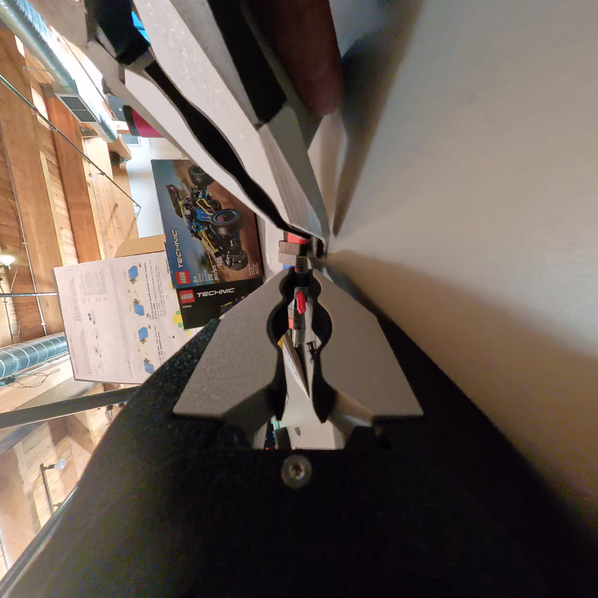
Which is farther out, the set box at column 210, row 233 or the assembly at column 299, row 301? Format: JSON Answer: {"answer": "set box"}
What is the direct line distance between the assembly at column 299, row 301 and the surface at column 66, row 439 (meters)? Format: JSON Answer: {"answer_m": 5.44}
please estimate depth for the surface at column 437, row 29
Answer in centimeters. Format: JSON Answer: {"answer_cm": 6}
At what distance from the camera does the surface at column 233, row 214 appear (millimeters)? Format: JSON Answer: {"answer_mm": 402}
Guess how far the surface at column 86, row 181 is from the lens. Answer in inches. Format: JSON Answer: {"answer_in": 186}
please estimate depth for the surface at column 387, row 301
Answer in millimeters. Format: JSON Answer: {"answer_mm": 98}
